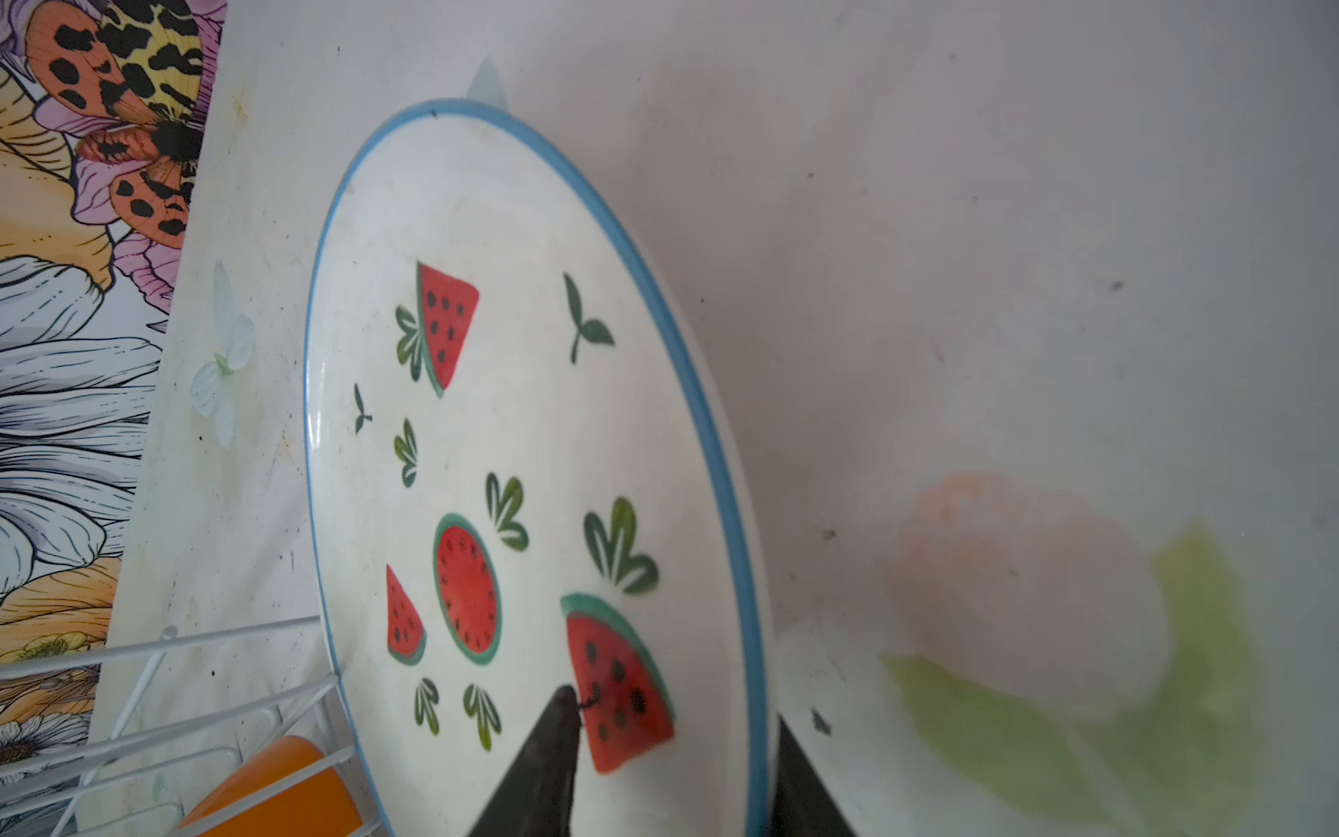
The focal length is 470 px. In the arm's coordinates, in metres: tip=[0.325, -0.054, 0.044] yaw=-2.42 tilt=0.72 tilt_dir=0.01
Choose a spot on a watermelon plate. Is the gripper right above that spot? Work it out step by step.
Watermelon plate: at (508, 406)
Where the gripper would land: (722, 646)
Offset right in the image ≈ -0.057 m
Offset up in the image ≈ 0.059 m
Image right, in the arm's axes = (cos(yaw), sin(yaw)) = (cos(-2.42), sin(-2.42)) = (-0.751, -0.661)
Image up, in the arm's axes = (-sin(yaw), cos(yaw)) = (0.661, -0.751)
Move = offset right × image right + offset up × image up = -0.057 × (-0.751, -0.661) + 0.059 × (0.661, -0.751) = (0.082, -0.007) m
Target = tip + move = (0.325, -0.054) + (0.082, -0.007) = (0.407, -0.061) m
Length of the move = √(0.082² + (-0.007)²) = 0.082 m
Lined up (within 0.02 m)? 0.082 ≥ 0.02, so no
